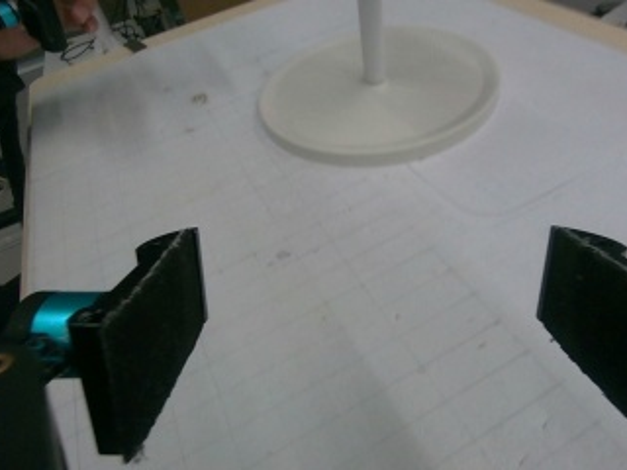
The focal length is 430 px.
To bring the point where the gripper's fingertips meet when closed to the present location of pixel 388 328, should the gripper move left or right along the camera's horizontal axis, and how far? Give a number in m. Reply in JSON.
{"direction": "right", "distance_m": 0.026}

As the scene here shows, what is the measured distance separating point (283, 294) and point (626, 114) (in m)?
0.274

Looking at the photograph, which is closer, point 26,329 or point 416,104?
point 26,329

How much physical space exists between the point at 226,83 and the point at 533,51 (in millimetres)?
295

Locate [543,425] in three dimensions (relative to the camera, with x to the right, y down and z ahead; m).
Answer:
(0.096, 0.079, 0.173)

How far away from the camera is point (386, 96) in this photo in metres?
0.344

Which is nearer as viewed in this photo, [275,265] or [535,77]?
[275,265]

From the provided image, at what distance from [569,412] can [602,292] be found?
0.411ft

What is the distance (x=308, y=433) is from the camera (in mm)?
189

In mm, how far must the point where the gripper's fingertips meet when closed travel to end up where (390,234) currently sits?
152

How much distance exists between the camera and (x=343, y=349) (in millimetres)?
213

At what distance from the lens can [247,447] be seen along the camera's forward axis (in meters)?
0.190

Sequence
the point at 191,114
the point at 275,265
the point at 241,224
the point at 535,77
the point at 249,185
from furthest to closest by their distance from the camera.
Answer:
the point at 191,114, the point at 535,77, the point at 249,185, the point at 241,224, the point at 275,265

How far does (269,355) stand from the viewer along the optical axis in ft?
0.718

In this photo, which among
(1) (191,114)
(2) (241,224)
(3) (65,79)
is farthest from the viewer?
(3) (65,79)

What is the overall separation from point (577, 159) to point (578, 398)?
16.4cm

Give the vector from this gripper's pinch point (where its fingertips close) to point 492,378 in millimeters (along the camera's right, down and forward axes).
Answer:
(69, 59, 78)

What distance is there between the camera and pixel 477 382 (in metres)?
0.190

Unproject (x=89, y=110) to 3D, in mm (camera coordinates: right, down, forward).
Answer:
(-236, -132, 455)

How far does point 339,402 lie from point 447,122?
21.0cm

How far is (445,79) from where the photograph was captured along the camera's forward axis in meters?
0.346

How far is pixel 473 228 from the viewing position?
0.822 feet

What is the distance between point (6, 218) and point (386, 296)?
1.459 metres

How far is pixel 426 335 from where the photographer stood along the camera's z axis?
0.210 meters

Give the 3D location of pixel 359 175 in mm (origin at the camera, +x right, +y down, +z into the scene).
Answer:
(33, -43, 302)

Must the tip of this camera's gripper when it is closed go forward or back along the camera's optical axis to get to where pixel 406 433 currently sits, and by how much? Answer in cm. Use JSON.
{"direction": "forward", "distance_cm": 6.9}

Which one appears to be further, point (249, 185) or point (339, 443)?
point (249, 185)
